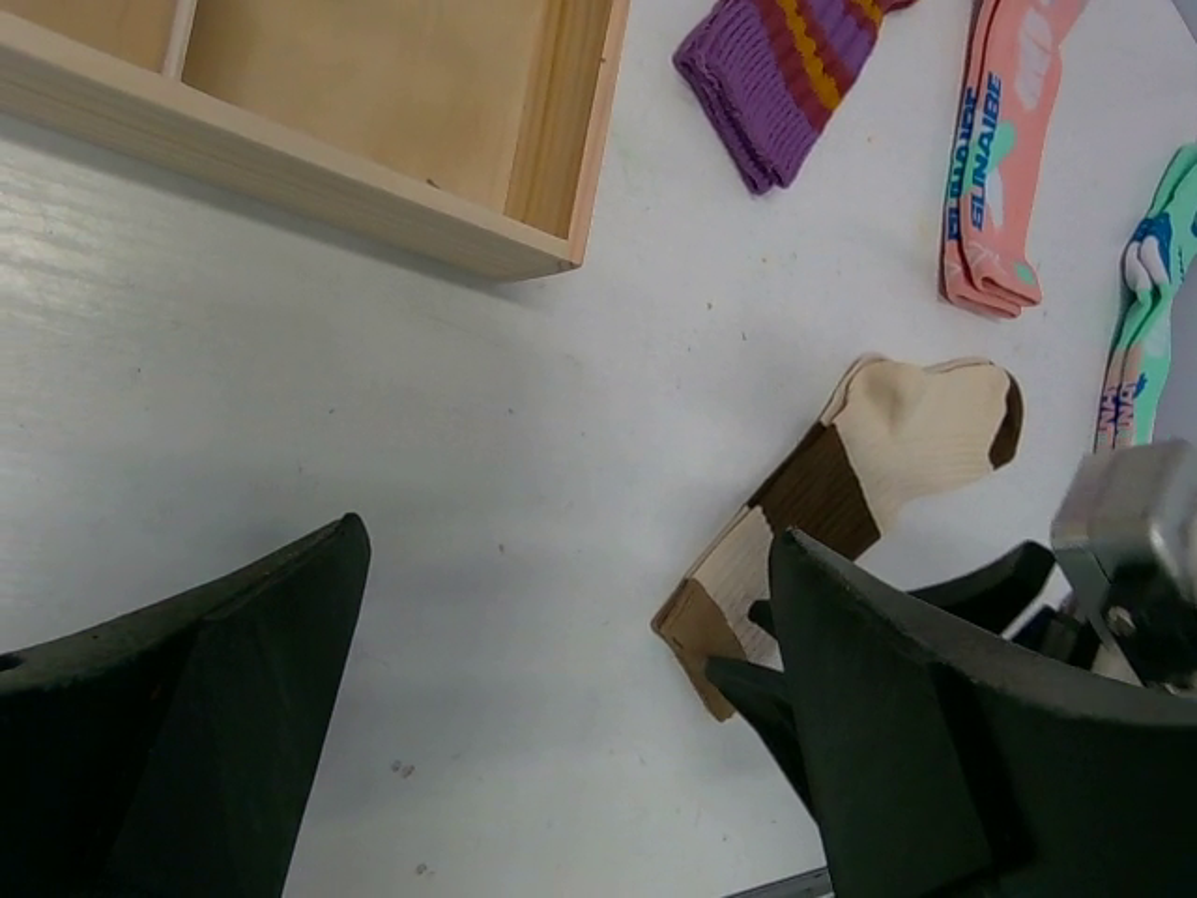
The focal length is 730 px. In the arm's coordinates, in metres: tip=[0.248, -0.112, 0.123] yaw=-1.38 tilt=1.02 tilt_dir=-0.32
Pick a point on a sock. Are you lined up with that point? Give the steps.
Sock: at (771, 66)
Going straight down, the gripper lands at: (362, 493)
Error right in the image ≈ 0.171 m
Error up in the image ≈ 0.181 m
Image right, in the arm's axes = (cos(yaw), sin(yaw)) = (cos(-1.38), sin(-1.38)) = (0.190, -0.982)
Image up, in the arm's axes = (-sin(yaw), cos(yaw)) = (0.982, 0.190)
Move = error right × image right + error up × image up = 0.171 × (0.190, -0.982) + 0.181 × (0.982, 0.190) = (0.210, -0.134) m
Goal = tip + move = (0.248, -0.112) + (0.210, -0.134) = (0.458, -0.246) m
Length of the move = √(0.210² + (-0.134)²) = 0.249 m
Lined up (within 0.02 m)? 0.249 ≥ 0.02, so no
